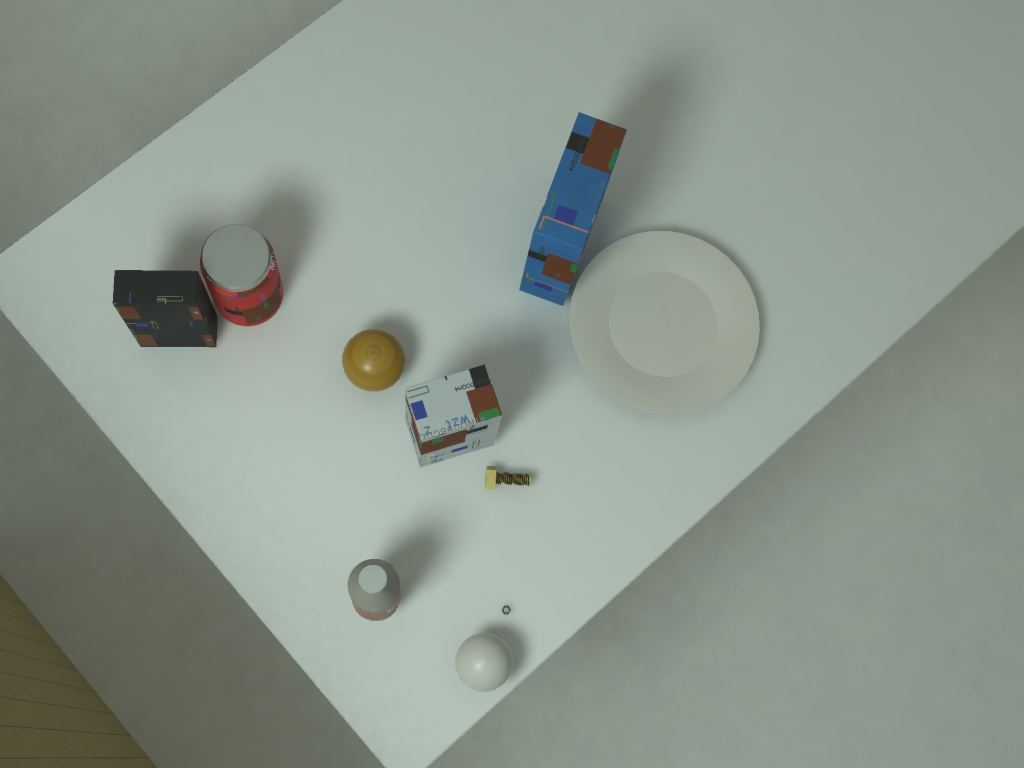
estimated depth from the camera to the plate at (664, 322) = 1.80 metres.
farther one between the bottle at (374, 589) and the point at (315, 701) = The point at (315, 701).
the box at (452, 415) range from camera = 1.59 metres.
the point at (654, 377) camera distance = 1.79 metres.
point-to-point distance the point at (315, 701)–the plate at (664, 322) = 1.11 metres.
